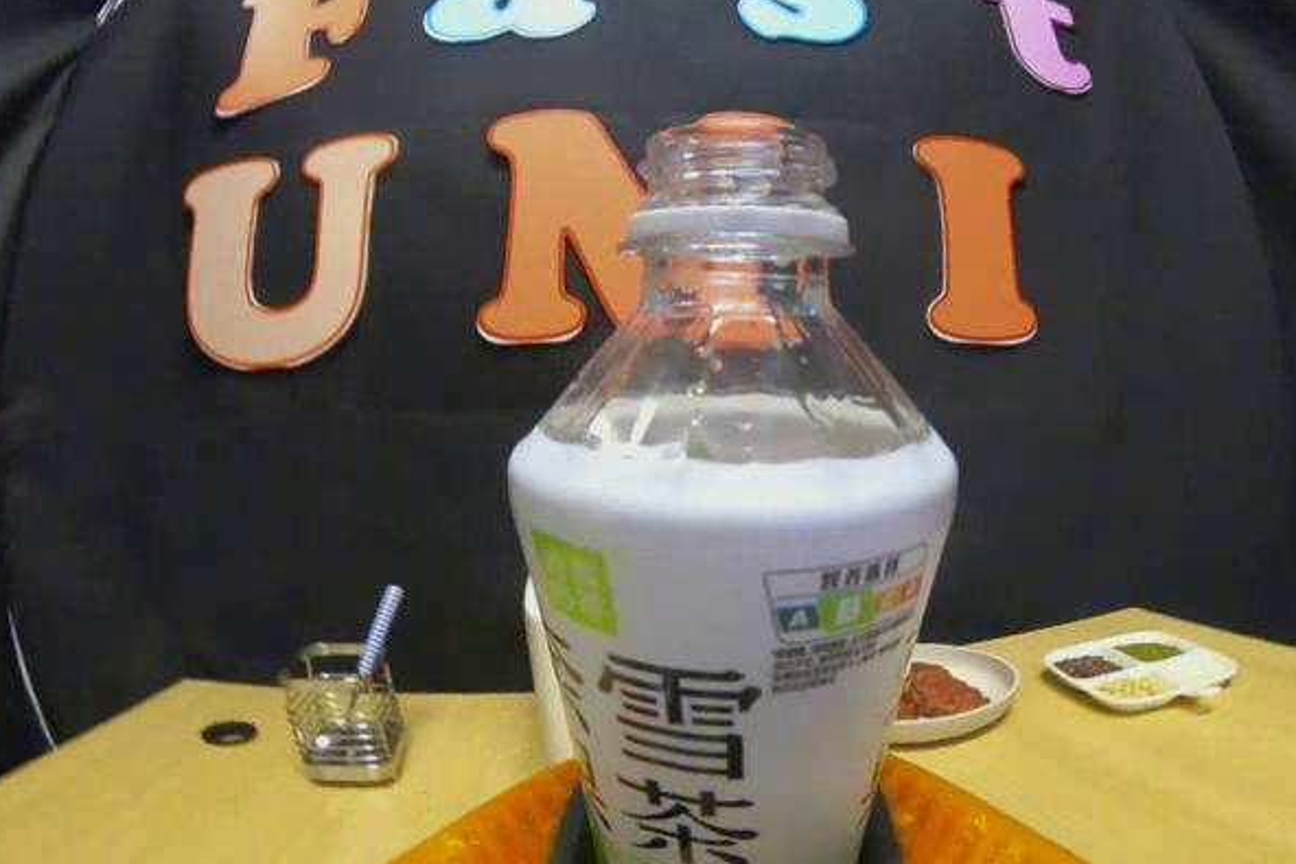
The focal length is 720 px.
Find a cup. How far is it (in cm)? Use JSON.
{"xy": [342, 703], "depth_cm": 42.8}
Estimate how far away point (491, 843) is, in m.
0.103
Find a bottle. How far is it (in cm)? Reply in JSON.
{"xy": [732, 466], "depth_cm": 7.7}
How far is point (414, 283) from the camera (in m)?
0.700
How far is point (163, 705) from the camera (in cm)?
47.6
